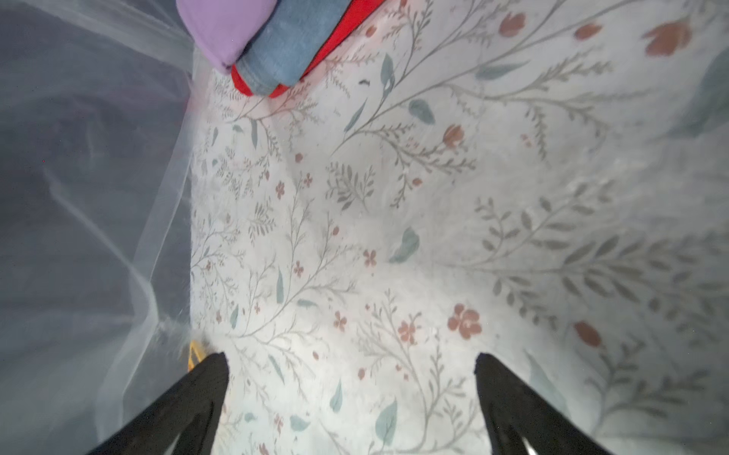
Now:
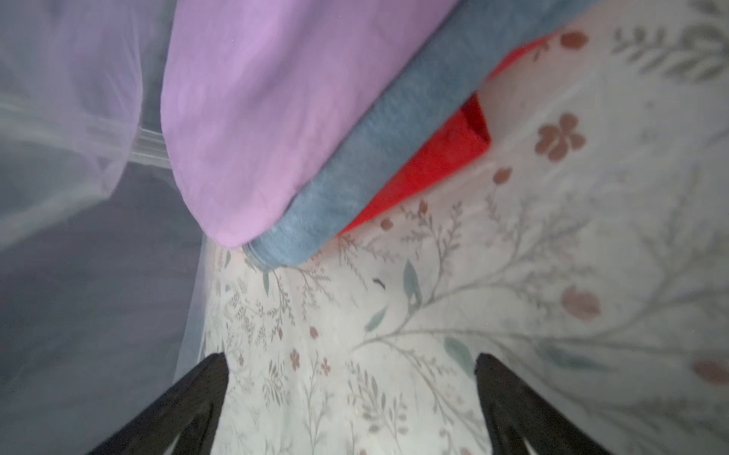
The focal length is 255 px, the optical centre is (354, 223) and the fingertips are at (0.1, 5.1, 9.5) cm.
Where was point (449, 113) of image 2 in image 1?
out of view
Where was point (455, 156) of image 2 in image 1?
out of view
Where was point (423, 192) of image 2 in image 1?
out of view
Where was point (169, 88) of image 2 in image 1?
out of view
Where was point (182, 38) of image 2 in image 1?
out of view
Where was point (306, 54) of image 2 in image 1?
out of view
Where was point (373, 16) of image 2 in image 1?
out of view
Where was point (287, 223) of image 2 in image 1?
[281, 16]
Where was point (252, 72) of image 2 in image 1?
out of view
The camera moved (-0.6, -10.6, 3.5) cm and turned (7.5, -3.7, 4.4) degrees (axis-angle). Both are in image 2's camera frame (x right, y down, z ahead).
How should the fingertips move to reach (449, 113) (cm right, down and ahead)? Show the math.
In image 1: out of view, so can't triangulate
Estimated depth ~ 9.5 cm
Right of the camera ~ 3.6 cm
Down from the camera ~ -3.8 cm
From the fingertips = (right, down, depth) - fingertips = (3.6, -3.8, 9.5) - (0.1, 5.1, 9.5) = (3.5, -8.9, 0.0) cm
Would closing now pinch that exact spot? no
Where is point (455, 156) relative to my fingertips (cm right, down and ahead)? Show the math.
In image 1: out of view, so can't triangulate
Estimated depth ~ 12.1 cm
Right of the camera ~ 4.8 cm
Down from the camera ~ -3.0 cm
From the fingertips = (right, down, depth) - fingertips = (4.8, -3.0, 12.1) - (0.1, 5.1, 9.5) = (4.7, -8.1, 2.6) cm
Would closing now pinch that exact spot? no
